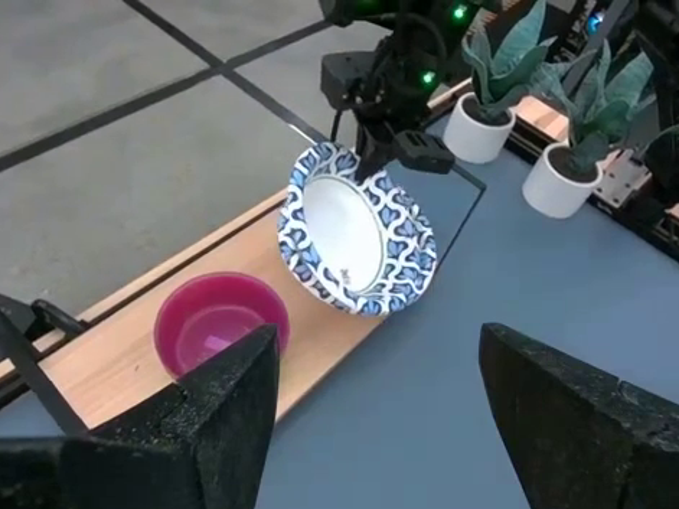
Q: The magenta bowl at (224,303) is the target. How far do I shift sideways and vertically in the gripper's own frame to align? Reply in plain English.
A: Aligning the claw with the magenta bowl at (224,303) in the gripper's frame takes 12.4 cm to the left and 13.8 cm down.
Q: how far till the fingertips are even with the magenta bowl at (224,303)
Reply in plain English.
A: Along the tool axis, the magenta bowl sits beyond the tool tip by 32.2 cm.
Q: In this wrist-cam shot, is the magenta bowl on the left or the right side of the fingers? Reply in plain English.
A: Measured against the claw, the magenta bowl lies left.
